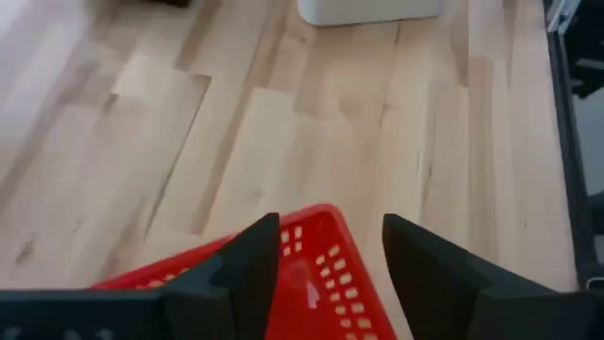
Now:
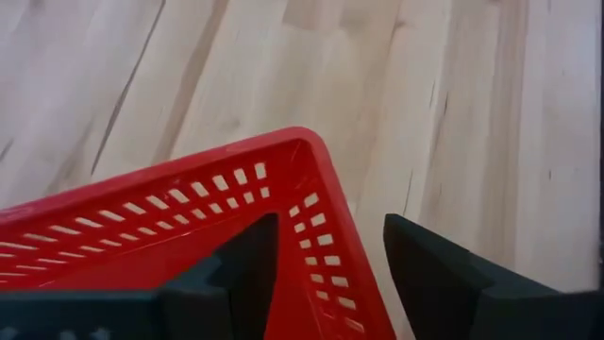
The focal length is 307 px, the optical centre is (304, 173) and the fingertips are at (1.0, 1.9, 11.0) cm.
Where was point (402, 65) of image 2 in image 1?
[391, 140]
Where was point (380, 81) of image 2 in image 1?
[375, 154]
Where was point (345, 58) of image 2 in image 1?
[345, 136]
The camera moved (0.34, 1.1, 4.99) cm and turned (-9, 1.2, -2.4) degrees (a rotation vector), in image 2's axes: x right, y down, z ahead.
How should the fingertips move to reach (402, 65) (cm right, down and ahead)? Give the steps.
In image 1: (391, 140)
Lens distortion: small
With the camera's turn undone = (391, 140) rotated by (9, -1.2, 2.4) degrees = (389, 94)
Disparity in y = 94 − 65 = 29 px
Pixels from centre = 94 − 173 = -79 px
Depth = (focal length × move down − pixels from centre × move ahead) ÷ disparity = (307 × 1.1 − (-79) × 4.99) ÷ 29 = (337.7 − (-394.21)) ÷ 29 = 731.91 ÷ 29 = 25.2 cm
Right of the camera = (x − centre x) × depth ÷ focal length = (402 − 304) × 25.2 ÷ 307 = 8.0 cm
Down from the camera = (y − centre y) × depth ÷ focal length = (65 − 173) × 25.2 ÷ 307 = -8.9 cm
From the fingertips = (right, down, depth) − fingertips = (8.0, -8.9, 25.2) − (1.0, 1.9, 11.0) = (7.0, -10.8, 14.2) cm
Between the fingers? no
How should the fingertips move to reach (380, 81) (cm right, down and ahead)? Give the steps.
In image 1: (375, 154)
Lens distortion: small
With the camera's turn undone = (375, 154) rotated by (9, -1.2, 2.4) degrees = (371, 108)
Disparity in y = 108 − 81 = 27 px
Pixels from centre = 108 − 173 = -65 px
Depth = (focal length × move down − pixels from centre × move ahead) ÷ disparity = (307 × 1.1 − (-65) × 4.99) ÷ 27 = (337.7 − (-324.35)) ÷ 27 = 662.05 ÷ 27 = 24.5 cm
Right of the camera = (x − centre x) × depth ÷ focal length = (380 − 304) × 24.5 ÷ 307 = 6.1 cm
Down from the camera = (y − centre y) × depth ÷ focal length = (81 − 173) × 24.5 ÷ 307 = -7.3 cm
From the fingertips = (right, down, depth) − fingertips = (6.1, -7.3, 24.5) − (1.0, 1.9, 11.0) = (5.1, -9.2, 13.5) cm
Between the fingers? no
